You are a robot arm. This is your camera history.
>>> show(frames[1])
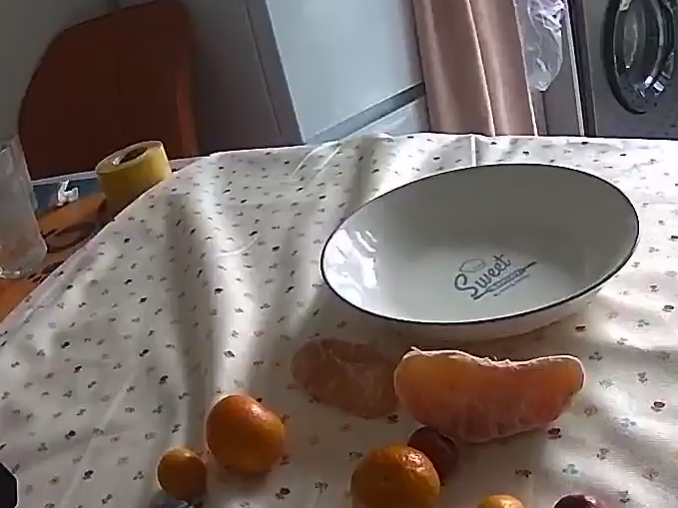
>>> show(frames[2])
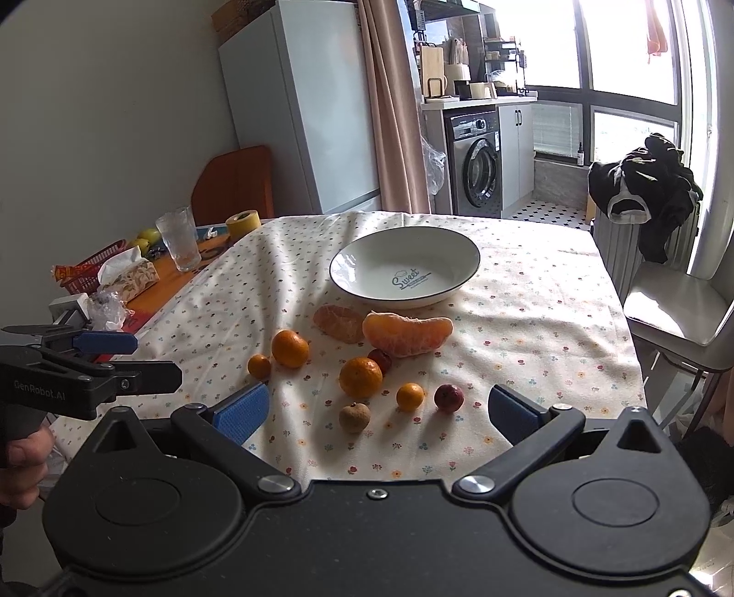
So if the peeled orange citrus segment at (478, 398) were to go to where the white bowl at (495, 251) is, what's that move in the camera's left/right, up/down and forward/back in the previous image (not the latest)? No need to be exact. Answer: Right: 1 inch, then up: 3 inches, then forward: 6 inches
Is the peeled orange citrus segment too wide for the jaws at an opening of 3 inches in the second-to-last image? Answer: No
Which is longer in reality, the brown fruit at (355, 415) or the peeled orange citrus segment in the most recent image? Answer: The peeled orange citrus segment
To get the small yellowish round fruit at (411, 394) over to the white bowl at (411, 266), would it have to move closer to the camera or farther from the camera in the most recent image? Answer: Farther
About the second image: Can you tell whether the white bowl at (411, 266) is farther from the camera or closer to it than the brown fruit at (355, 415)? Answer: Farther
